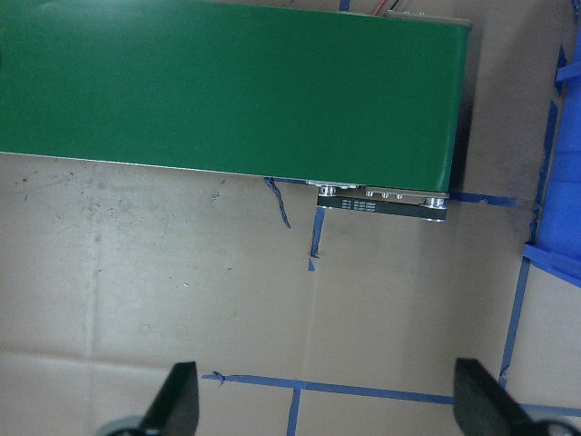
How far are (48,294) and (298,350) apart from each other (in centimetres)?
29.6

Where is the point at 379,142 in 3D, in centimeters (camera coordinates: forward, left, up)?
(39.1, -8.0, 7.0)

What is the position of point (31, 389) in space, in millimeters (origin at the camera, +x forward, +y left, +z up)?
(502, 312, -205)

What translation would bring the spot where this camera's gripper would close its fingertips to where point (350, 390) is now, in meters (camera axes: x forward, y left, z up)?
(0.339, -0.057, -0.146)

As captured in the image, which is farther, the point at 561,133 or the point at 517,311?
the point at 517,311

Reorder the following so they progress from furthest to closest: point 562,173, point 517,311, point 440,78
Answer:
point 517,311
point 562,173
point 440,78

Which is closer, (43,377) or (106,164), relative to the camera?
(106,164)

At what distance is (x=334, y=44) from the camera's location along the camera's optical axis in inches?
14.99

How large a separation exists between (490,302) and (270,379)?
0.884 ft

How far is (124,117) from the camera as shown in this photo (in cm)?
39.1

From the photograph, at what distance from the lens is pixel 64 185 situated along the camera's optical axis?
1.540 feet

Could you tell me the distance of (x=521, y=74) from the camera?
45.0cm

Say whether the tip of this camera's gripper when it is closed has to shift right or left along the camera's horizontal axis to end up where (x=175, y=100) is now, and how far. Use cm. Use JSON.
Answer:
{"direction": "left", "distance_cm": 11.9}

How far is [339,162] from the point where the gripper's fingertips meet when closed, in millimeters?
260

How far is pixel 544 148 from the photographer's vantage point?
46.0 cm

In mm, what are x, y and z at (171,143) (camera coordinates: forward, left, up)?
(393, 113, 69)

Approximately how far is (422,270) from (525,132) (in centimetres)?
18.7

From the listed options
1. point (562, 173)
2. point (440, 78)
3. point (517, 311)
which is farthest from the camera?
point (517, 311)

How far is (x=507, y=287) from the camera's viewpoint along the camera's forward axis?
1.578ft

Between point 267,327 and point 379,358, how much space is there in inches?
5.36

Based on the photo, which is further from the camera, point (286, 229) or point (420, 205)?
point (286, 229)

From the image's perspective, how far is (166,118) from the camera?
0.391 m

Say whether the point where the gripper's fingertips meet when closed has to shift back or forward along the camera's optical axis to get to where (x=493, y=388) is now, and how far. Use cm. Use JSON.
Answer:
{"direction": "back", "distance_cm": 3.7}

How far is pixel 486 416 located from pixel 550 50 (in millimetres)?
458

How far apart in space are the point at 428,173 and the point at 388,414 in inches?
11.64

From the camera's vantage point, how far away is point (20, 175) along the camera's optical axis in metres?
0.468

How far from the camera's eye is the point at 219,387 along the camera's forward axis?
1.638 feet
